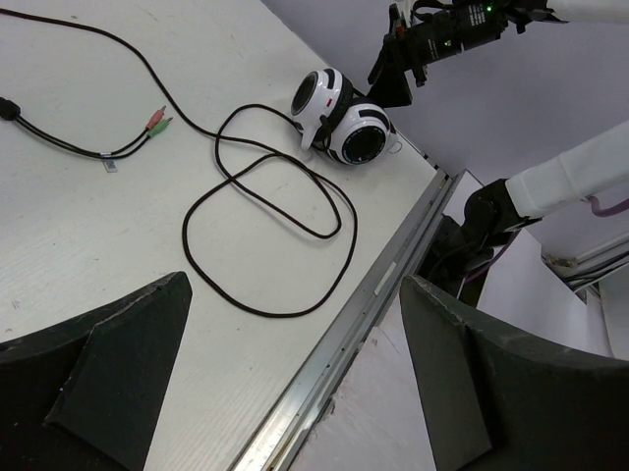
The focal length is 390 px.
If you had to point to where the green jack plug isn't, would you point right or left of centre?

Right.

If this photo were printed on clear film and viewed from the back, would the green jack plug be on the left or right of the headphones?

Right.

